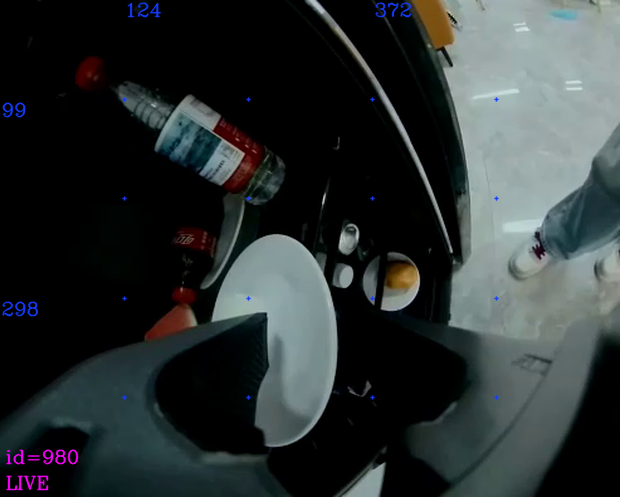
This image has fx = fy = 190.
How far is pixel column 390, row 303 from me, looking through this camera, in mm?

447 millimeters

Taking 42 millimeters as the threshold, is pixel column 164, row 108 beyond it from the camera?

Yep

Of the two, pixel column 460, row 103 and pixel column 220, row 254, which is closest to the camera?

Pixel column 220, row 254

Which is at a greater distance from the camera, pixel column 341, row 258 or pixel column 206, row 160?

Pixel column 341, row 258

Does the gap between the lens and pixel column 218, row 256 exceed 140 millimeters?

Yep

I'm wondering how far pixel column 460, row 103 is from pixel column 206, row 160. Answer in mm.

1050 millimeters

